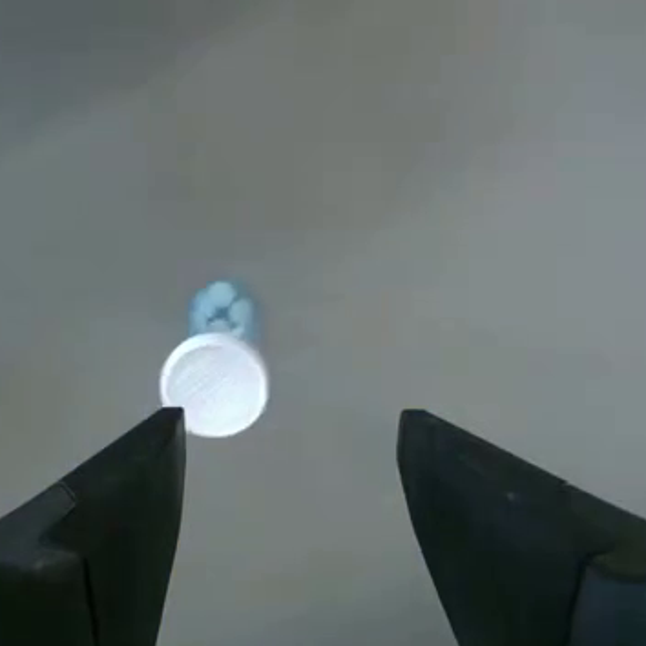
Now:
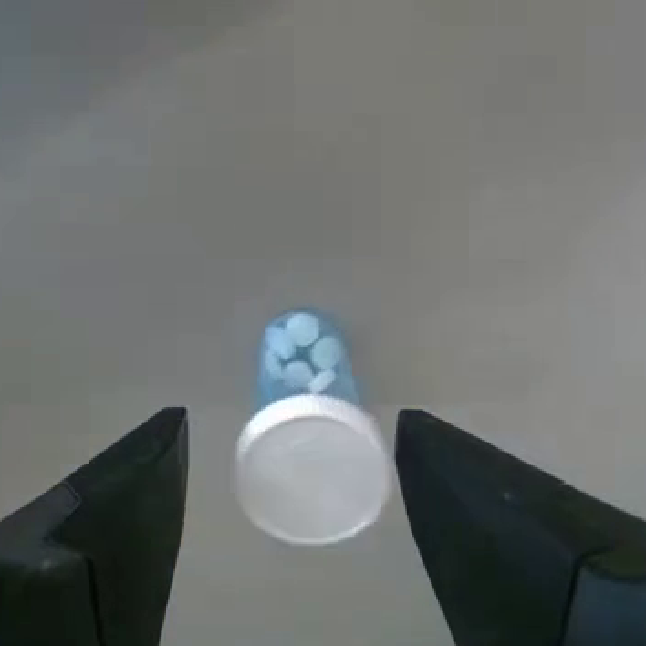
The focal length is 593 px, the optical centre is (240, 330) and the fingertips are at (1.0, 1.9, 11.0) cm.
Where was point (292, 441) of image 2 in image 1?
[201, 362]
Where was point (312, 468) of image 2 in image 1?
[213, 381]
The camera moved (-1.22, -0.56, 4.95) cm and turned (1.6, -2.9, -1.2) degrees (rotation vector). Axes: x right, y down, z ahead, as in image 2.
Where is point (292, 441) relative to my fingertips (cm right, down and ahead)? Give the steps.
Same point in image 1: (201, 362)
Lens distortion: small
Corrected for the turn = (201, 362) rotated by (-1.6, 2.9, 1.2) degrees = (230, 378)
Disparity in y = 378 - 441 = -63 px
Pixels from centre = 378 - 330 = 48 px
Depth = (focal length * move down - pixels from centre * move ahead) / disparity = (593 * (-0.56) - 48 * 4.95) / (-63) = (-332.08 - 237.6) / (-63) = -569.68 / (-63) = 9.0 cm
Right of the camera = (x - centre x) * depth / focal length = (292 - 240) * 9.0 / 593 = 0.8 cm
Down from the camera = (y - centre y) * depth / focal length = (441 - 330) * 9.0 / 593 = 1.7 cm
From the fingertips = (right, down, depth) - fingertips = (0.8, 1.7, 9.0) - (1.0, 1.9, 11.0) = (-0.2, -0.2, -2.0) cm
Is that point where the fingertips would close? yes
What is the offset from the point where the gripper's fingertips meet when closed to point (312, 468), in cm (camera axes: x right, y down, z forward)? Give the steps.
Same point in image 1: (213, 381)
Lens distortion: small
Corrected for the turn = (213, 381) rotated by (-1.6, 2.9, 1.2) degrees = (242, 397)
Disparity in y = 397 - 468 = -71 px
Pixels from centre = 397 - 330 = 67 px
Depth = (focal length * move down - pixels from centre * move ahead) / disparity = (593 * (-0.56) - 67 * 4.95) / (-71) = (-332.08 - 331.65) / (-71) = -663.73 / (-71) = 9.3 cm
Right of the camera = (x - centre x) * depth / focal length = (312 - 240) * 9.3 / 593 = 1.1 cm
Down from the camera = (y - centre y) * depth / focal length = (468 - 330) * 9.3 / 593 = 2.2 cm
From the fingertips = (right, down, depth) - fingertips = (1.1, 2.2, 9.3) - (1.0, 1.9, 11.0) = (0.1, 0.3, -1.7) cm
Is that point where the fingertips would close? yes
